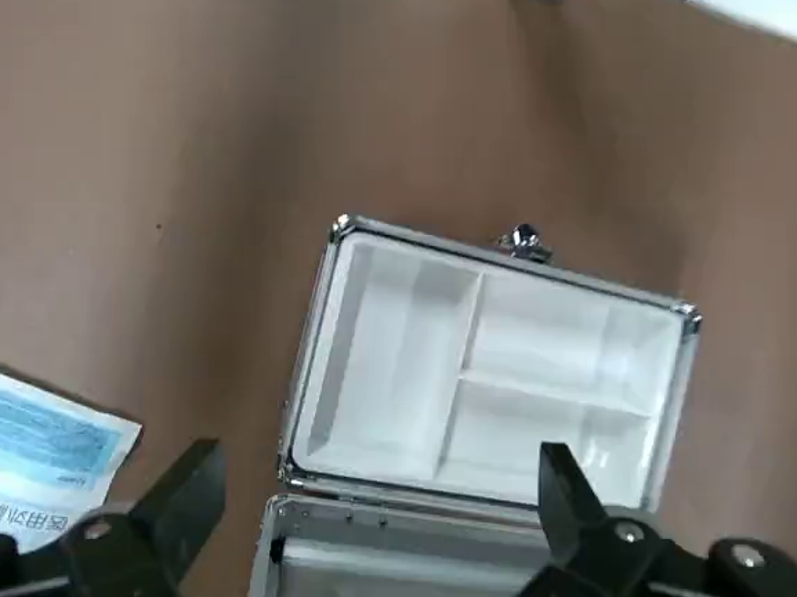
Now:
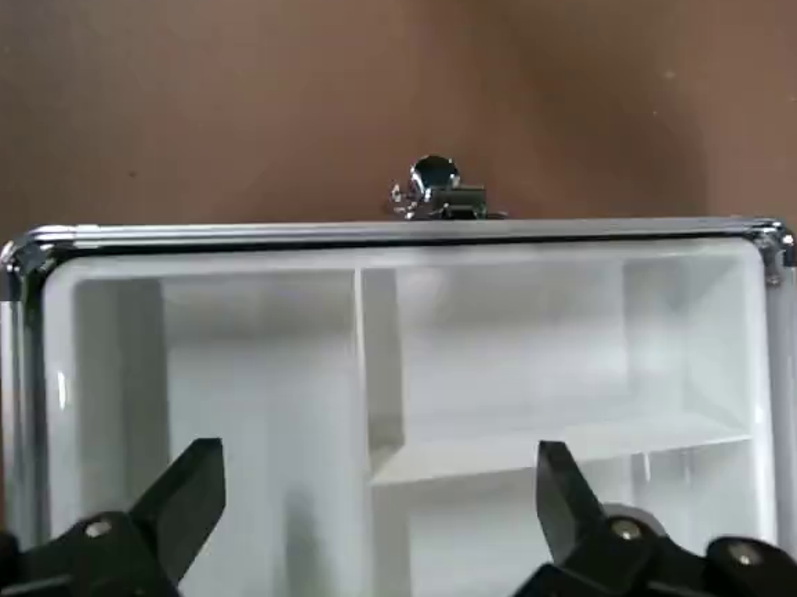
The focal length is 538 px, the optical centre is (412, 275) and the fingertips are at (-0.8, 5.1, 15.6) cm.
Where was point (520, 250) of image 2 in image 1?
[562, 286]
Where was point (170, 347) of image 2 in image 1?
[368, 282]
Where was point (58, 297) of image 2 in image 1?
[347, 247]
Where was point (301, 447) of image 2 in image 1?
[416, 355]
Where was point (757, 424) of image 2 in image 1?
[655, 412]
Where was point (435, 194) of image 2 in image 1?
[527, 246]
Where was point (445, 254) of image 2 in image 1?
[526, 278]
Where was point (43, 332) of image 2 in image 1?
[337, 260]
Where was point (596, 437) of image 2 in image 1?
[569, 394]
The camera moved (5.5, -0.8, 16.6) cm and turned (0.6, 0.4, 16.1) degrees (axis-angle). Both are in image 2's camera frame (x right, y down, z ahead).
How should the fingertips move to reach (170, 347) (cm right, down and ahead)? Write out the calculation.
Match in image 1: (368, 282)
Lens distortion: small
Corrected for the turn = (368, 282) rotated by (-0.6, -0.4, -16.1) degrees = (369, 300)
Shift in x = 369 - 170 = 199 px
Pixels from centre = 369 - 412 = -43 px
Depth = (focal length · move right - pixels from centre · move ahead) / shift = (538 · 5.5 - (-43) · 16.6) / 199 = (2959 - (-713.8)) / 199 = 3672.8 / 199 = 18.5 cm
Right of the camera = (x - centre x) · depth / focal length = (170 - 412) · 18.5 / 538 = -8.3 cm
Down from the camera = (y - centre y) · depth / focal length = (347 - 275) · 18.5 / 538 = 2.5 cm
From the fingertips = (right, down, depth) - fingertips = (-8.3, 2.5, 18.5) - (-0.8, 5.1, 15.6) = (-7.5, -2.6, 2.9) cm
Between the fingers? no
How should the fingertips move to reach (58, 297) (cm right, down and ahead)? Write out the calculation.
Match in image 1: (347, 247)
Lens distortion: small
Corrected for the turn = (347, 247) rotated by (-0.6, -0.4, -16.1) degrees = (339, 272)
Shift in x = 339 - 58 = 281 px
Pixels from centre = 339 - 412 = -73 px
Depth = (focal length · move right - pixels from centre · move ahead) / shift = (538 · 5.5 - (-73) · 16.6) / 281 = (2959 - (-1211.8)) / 281 = 4170.8 / 281 = 14.8 cm
Right of the camera ≈ -9.9 cm
Down from the camera ≈ 0.6 cm
From the fingertips = (right, down, depth) - fingertips = (-9.9, 0.6, 14.8) - (-0.8, 5.1, 15.6) = (-9.1, -4.5, -0.8) cm
Between the fingers? no
